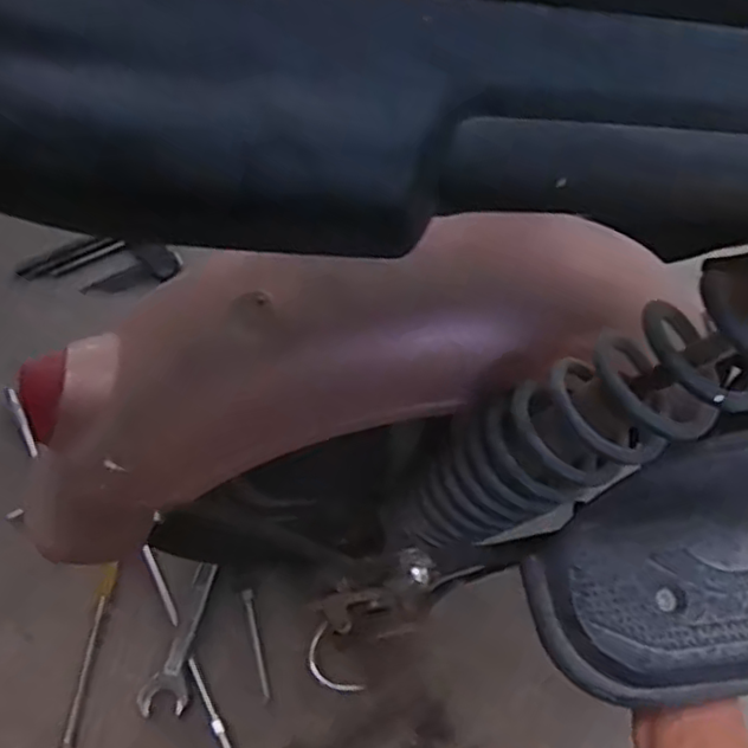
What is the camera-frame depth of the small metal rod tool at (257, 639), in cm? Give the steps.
Edge pixels: (246, 587), (269, 702)
True size parallel to the image plane ≈ 10.2 cm
Apparent size = √((269 - 246)² + (702 - 587)²) = 117 px
Focal length ≈ 750 px
Distance = focal length × true size / apparent size = 750 × 10.2 / 117 = 65.4 cm
